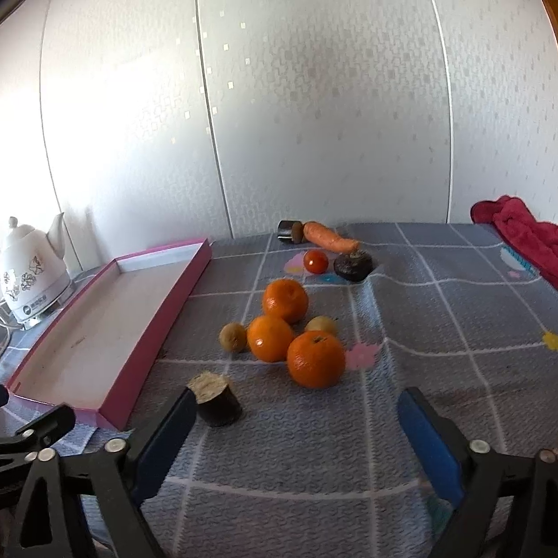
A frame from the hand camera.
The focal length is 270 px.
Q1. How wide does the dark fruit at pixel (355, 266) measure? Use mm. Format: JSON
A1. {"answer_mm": 42}

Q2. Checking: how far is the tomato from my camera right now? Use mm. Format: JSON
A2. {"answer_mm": 303}

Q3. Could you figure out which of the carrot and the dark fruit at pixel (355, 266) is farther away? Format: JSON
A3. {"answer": "carrot"}

